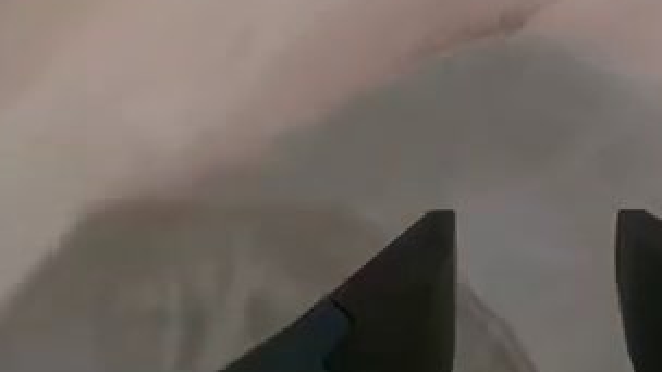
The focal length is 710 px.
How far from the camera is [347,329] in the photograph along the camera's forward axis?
2.78 inches

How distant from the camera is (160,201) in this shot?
0.820 ft

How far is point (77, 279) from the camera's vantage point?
261 millimetres

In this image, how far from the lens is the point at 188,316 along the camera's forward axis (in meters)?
0.261

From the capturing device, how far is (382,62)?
229 mm

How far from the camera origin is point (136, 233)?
0.834 feet

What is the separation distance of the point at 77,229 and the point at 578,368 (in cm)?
18.1

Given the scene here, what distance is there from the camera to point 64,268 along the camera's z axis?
26.0cm

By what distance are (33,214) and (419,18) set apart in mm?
141

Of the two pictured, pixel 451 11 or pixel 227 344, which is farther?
pixel 227 344

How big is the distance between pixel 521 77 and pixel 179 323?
0.144m

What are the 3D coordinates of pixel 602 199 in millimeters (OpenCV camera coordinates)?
(95, 5, 236)

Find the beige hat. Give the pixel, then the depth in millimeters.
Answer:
(515, 140), 233 millimeters

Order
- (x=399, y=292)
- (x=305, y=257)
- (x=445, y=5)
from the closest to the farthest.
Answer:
(x=399, y=292) → (x=445, y=5) → (x=305, y=257)

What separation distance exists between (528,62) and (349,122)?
6.3 centimetres

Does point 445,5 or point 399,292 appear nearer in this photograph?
point 399,292

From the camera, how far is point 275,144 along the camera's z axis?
0.788 feet

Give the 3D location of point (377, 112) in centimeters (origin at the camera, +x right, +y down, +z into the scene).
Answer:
(1.6, -2.5, 23.3)
